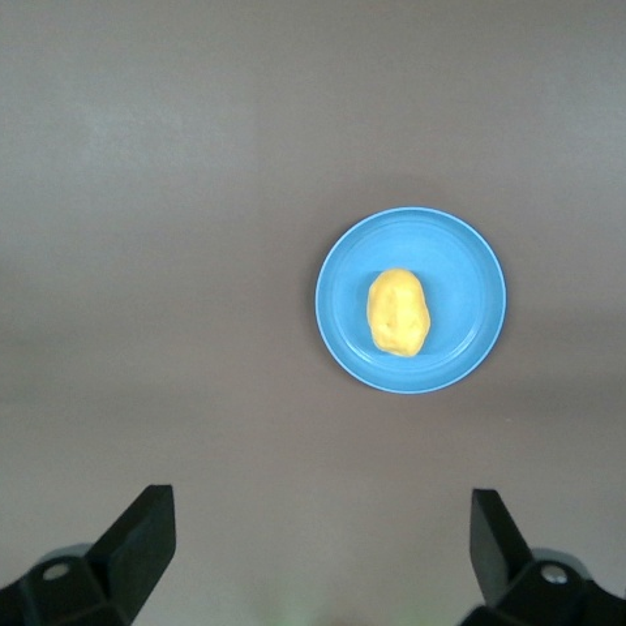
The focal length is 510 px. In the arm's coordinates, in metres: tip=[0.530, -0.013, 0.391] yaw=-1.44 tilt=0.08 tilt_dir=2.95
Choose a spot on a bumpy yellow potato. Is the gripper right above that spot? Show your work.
Bumpy yellow potato: at (397, 307)
Spot straight below the gripper: (356, 301)
Error right in the image ≈ 0.041 m
Error up in the image ≈ 0.002 m
Image right, in the arm's axes = (cos(yaw), sin(yaw)) = (cos(-1.44), sin(-1.44)) = (0.130, -0.991)
Image up, in the arm's axes = (-sin(yaw), cos(yaw)) = (0.991, 0.130)
Move = error right × image right + error up × image up = 0.041 × (0.130, -0.991) + 0.002 × (0.991, 0.130) = (0.007, -0.040) m
Target = tip + move = (0.530, -0.013) + (0.007, -0.040) = (0.537, -0.053) m
Distance to move = √(0.007² + (-0.040)²) = 0.041 m
Lined up (within 0.02 m)? 0.041 ≥ 0.02, so no
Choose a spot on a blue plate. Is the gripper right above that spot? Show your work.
Blue plate: at (428, 241)
Spot straight below the gripper: (356, 301)
Error right in the image ≈ 0.076 m
Error up in the image ≈ 0.063 m
Image right, in the arm's axes = (cos(yaw), sin(yaw)) = (cos(-1.44), sin(-1.44)) = (0.130, -0.991)
Image up, in the arm's axes = (-sin(yaw), cos(yaw)) = (0.991, 0.130)
Move = error right × image right + error up × image up = 0.076 × (0.130, -0.991) + 0.063 × (0.991, 0.130) = (0.072, -0.067) m
Target = tip + move = (0.530, -0.013) + (0.072, -0.067) = (0.602, -0.080) m
Distance to move = √(0.072² + (-0.067)²) = 0.098 m
Lined up (within 0.02 m)? 0.098 ≥ 0.02, so no
